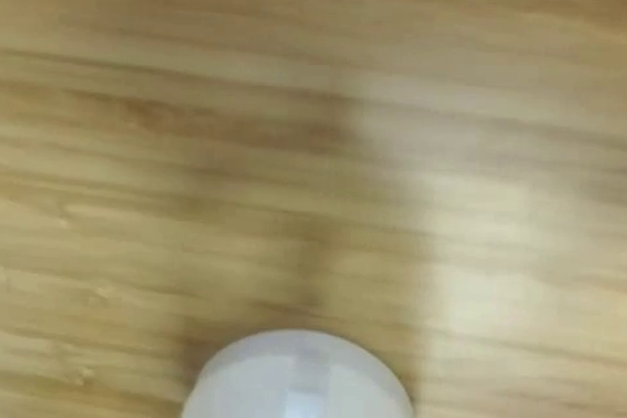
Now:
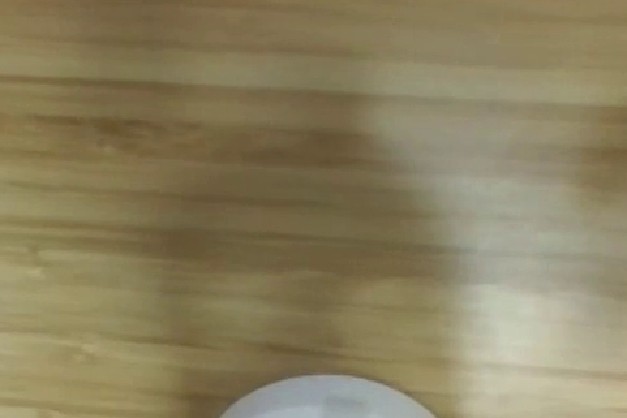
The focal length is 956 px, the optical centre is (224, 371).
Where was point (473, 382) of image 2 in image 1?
[427, 346]
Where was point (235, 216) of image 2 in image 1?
[234, 189]
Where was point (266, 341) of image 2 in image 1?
[253, 297]
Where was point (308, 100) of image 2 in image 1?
[303, 98]
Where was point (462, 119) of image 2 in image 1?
[430, 124]
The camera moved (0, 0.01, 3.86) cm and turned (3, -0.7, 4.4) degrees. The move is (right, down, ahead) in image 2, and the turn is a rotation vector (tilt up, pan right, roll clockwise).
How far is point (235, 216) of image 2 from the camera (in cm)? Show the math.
Match in image 1: (234, 189)
Lens distortion: small
With the camera's turn undone = (234, 189) rotated by (-3, 0.7, -4.4) degrees = (234, 240)
Shift in y = 240 - 216 = 24 px
Pixels from centre = 240 - 371 = -131 px
Depth = (focal length * move down - pixels from centre * move ahead) / shift = (956 * 0.01 - (-131) * 3.86) / 24 = (9.56 - (-505.66)) / 24 = 515.22 / 24 = 21.5 cm
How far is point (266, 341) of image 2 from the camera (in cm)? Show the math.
Match in image 1: (253, 297)
Lens distortion: small
With the camera's turn undone = (253, 297) rotated by (-3, 0.7, -4.4) degrees = (261, 345)
Shift in x = 261 - 266 = -5 px, too small to triangulate
Depth by eye ~ 22.7 cm
